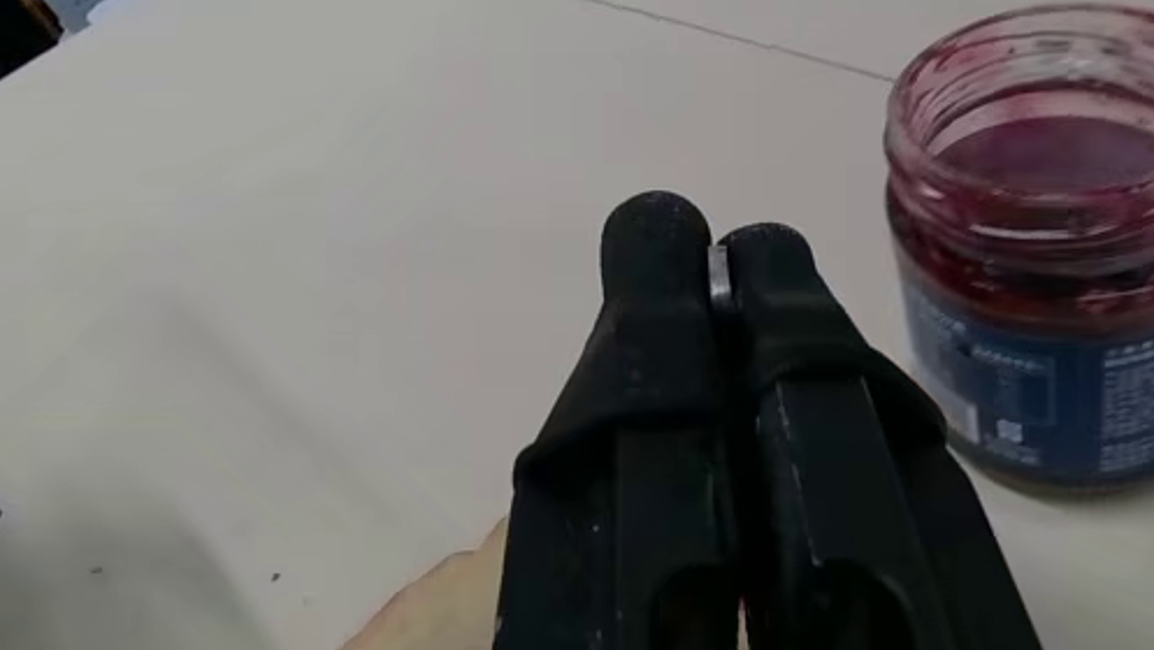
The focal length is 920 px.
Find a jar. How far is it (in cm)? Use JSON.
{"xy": [1120, 282], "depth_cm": 13.7}
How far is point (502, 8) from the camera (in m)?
0.408
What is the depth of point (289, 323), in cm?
29.1
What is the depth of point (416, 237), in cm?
30.2
